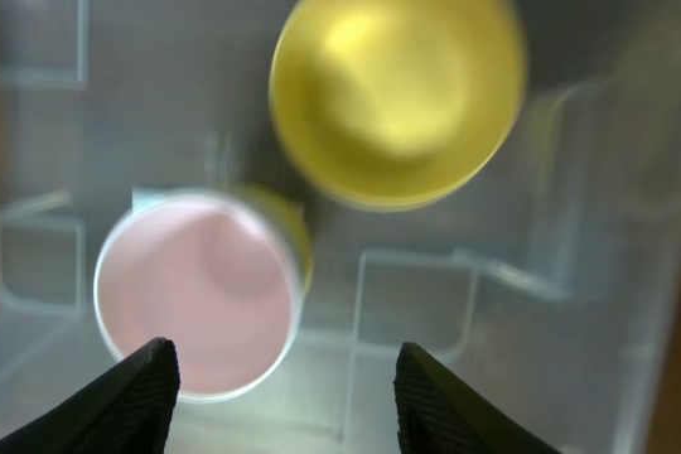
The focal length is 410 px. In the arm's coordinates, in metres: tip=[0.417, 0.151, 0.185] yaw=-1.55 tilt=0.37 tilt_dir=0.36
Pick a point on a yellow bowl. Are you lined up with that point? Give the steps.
Yellow bowl: at (399, 81)
Going straight down, the gripper lands at: (318, 252)
Offset right in the image ≈ 0.047 m
Offset up in the image ≈ 0.105 m
Image right, in the arm's axes = (cos(yaw), sin(yaw)) = (cos(-1.55), sin(-1.55)) = (0.021, -1.000)
Image up, in the arm's axes = (-sin(yaw), cos(yaw)) = (1.000, 0.021)
Move = offset right × image right + offset up × image up = 0.047 × (0.021, -1.000) + 0.105 × (1.000, 0.021) = (0.106, -0.045) m
Target = tip + move = (0.417, 0.151) + (0.106, -0.045) = (0.523, 0.106) m
Distance to move = √(0.106² + (-0.045)²) = 0.115 m
Lined up (within 0.02 m)? 0.115 ≥ 0.02, so no
